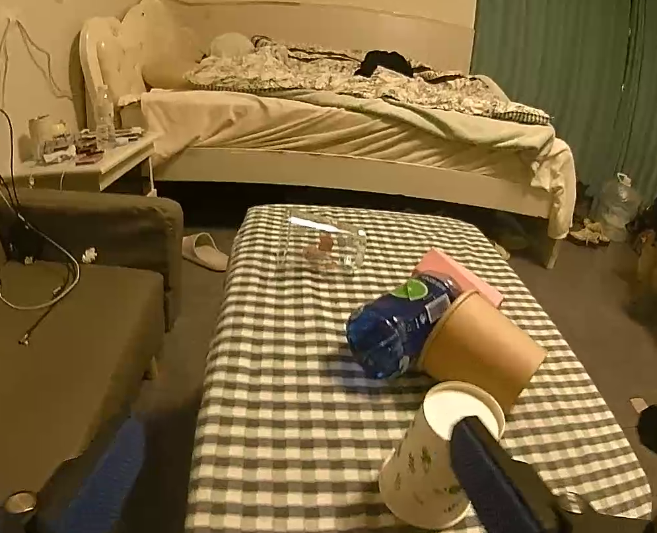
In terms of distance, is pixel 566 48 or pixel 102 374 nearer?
pixel 102 374

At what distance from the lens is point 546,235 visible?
5.827 ft

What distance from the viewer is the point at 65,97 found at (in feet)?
4.024

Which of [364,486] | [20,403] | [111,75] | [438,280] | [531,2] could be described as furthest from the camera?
[531,2]

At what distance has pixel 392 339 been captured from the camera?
32.1 centimetres

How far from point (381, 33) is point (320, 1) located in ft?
1.645

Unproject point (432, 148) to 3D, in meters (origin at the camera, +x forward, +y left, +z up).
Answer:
(1.533, -0.413, 0.470)

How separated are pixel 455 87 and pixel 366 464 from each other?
2221mm

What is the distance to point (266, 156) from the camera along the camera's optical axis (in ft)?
4.970

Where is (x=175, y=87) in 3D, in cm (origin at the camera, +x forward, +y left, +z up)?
(157.0, 64.5, 80.1)

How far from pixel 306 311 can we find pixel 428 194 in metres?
1.309

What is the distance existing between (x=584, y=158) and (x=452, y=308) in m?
3.700

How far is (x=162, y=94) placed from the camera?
4.728 feet

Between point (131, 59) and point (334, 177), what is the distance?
3.526 feet

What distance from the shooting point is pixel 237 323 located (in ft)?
1.279

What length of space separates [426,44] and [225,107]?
196.8 centimetres

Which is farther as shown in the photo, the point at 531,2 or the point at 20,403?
the point at 531,2

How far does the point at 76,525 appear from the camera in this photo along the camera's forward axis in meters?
0.060

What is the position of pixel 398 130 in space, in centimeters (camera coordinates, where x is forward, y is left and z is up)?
(150.2, -27.5, 53.0)

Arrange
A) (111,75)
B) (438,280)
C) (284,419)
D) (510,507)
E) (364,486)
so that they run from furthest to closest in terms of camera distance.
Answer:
(111,75)
(438,280)
(284,419)
(364,486)
(510,507)

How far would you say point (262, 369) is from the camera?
342 mm

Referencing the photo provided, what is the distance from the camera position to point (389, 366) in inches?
13.08

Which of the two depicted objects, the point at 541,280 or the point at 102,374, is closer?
the point at 102,374
